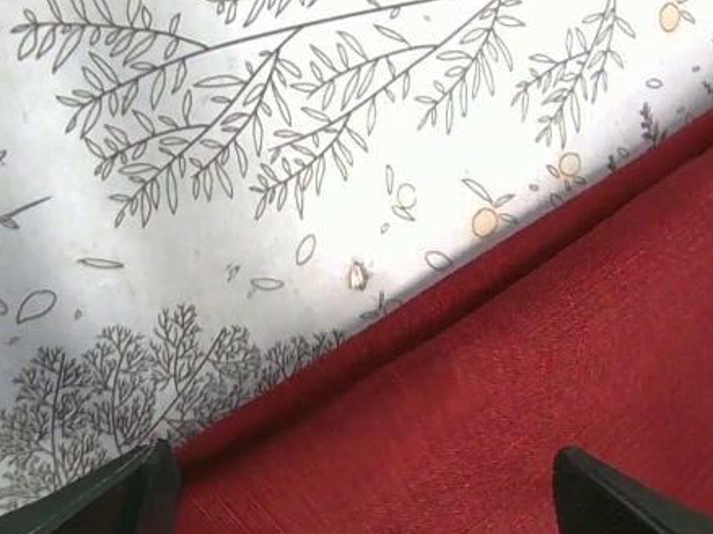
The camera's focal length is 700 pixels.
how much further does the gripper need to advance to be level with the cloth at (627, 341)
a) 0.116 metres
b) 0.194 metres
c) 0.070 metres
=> c
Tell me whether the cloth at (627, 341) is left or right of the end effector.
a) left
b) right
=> b
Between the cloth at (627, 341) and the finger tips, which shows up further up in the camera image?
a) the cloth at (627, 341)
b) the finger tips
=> a
